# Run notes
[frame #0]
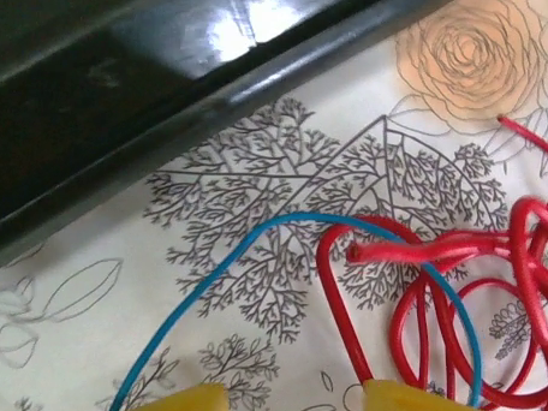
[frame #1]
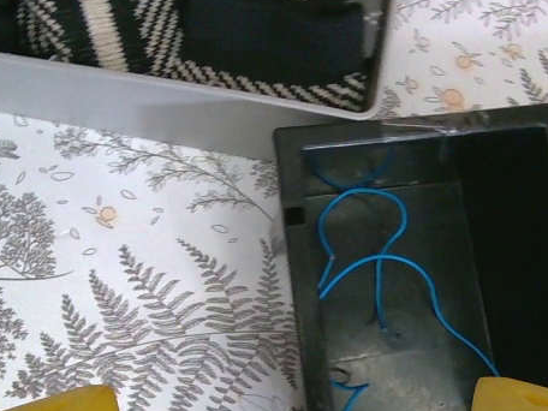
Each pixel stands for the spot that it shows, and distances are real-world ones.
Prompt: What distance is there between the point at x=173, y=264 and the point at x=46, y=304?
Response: 6.6 cm

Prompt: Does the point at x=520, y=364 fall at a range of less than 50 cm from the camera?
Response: Yes

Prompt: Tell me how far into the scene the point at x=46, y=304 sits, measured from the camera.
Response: 23.5 cm

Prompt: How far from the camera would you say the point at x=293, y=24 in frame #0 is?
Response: 8.0 cm

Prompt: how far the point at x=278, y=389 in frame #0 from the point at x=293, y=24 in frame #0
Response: 7.7 cm

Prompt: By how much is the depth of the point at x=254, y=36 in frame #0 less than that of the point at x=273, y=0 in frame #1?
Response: 11.3 cm

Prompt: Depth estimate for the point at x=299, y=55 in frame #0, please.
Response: 8.2 cm

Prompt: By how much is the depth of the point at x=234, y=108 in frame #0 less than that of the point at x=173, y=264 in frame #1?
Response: 16.0 cm

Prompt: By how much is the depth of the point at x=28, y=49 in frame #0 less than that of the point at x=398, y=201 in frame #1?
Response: 18.2 cm

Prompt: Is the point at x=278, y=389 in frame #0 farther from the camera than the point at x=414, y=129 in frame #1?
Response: No

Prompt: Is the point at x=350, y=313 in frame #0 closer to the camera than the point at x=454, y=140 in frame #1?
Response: Yes

